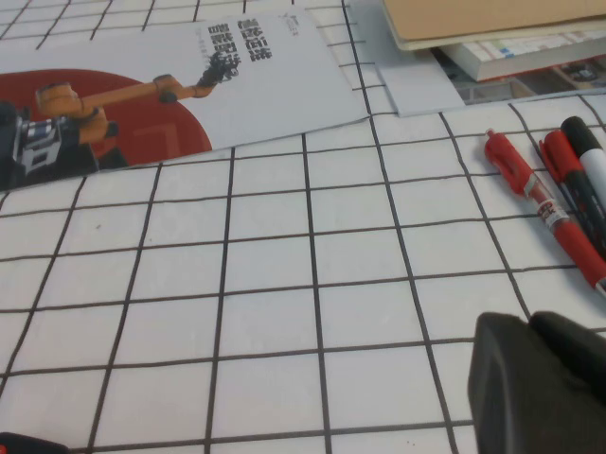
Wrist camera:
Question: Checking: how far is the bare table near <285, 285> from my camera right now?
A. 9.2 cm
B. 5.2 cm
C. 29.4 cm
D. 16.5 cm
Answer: C

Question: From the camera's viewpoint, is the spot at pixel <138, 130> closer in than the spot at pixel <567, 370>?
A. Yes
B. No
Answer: B

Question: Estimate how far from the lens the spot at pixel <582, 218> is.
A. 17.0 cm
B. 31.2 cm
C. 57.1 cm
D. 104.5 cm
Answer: B

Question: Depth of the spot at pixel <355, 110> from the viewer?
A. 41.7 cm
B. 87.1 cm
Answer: A

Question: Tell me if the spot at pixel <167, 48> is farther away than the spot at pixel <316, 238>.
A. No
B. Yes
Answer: B

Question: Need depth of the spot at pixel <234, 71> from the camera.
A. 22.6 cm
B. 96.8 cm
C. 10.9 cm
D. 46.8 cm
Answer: D

